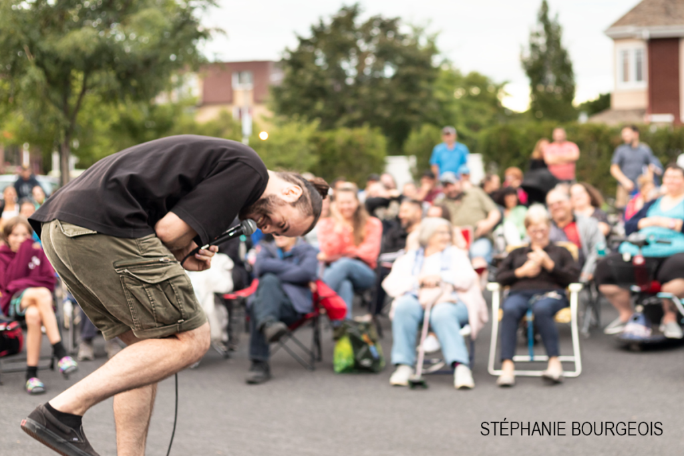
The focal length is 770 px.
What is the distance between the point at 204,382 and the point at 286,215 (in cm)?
349

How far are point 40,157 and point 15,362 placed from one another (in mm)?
33415

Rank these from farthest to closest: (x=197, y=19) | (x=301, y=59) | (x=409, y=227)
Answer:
(x=301, y=59) → (x=197, y=19) → (x=409, y=227)

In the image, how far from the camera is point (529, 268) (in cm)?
648

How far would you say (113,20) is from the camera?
14.1 meters

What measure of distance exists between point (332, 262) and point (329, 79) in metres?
31.0

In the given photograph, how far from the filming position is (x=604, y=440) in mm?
4426

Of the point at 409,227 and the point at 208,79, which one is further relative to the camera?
the point at 208,79

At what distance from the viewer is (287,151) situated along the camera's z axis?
23.0m

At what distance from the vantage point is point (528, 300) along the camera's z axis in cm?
643

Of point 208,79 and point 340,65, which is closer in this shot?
point 340,65

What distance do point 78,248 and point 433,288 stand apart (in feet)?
12.9

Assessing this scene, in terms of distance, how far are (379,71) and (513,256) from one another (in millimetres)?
33273

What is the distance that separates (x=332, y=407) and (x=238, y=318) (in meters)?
4.02

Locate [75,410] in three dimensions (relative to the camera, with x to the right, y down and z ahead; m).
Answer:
(-0.98, 0.67, 2.83)

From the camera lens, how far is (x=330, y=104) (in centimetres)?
3844

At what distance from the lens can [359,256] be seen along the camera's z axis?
25.6 feet

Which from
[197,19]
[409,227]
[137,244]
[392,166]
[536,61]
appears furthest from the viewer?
[536,61]

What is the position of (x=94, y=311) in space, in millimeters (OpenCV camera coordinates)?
(-1012, 341, 3141)

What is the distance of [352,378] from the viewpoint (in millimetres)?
6320

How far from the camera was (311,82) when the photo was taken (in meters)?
37.6

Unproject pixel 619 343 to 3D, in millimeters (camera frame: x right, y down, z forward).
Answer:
(2657, 1106, 7355)
